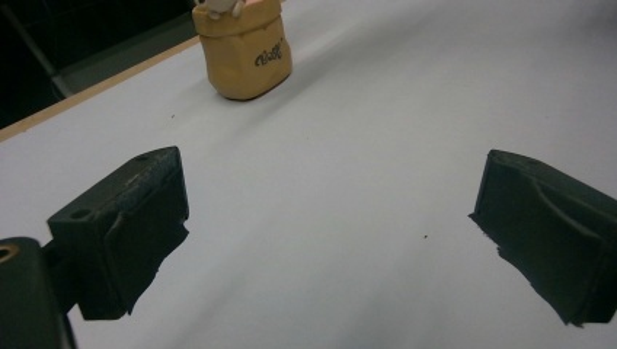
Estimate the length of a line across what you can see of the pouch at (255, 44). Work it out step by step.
Actual size ≈ 7.6 cm
Edge pixels: (204, 55), (286, 38)
Size in pixels = √((286 − 204)² + (55 − 38)²) = 84 px
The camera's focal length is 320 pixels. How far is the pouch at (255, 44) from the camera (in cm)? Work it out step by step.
Distance = focal length × actual size / size in pixels = 320 × 7.6 / 84 = 29.0 cm
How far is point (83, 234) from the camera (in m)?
0.06
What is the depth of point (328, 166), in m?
0.21
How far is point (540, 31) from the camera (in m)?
0.31
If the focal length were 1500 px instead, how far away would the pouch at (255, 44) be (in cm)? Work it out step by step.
Distance = focal length × actual size / size in pixels = 1500 × 7.6 / 84 = 135.7 cm
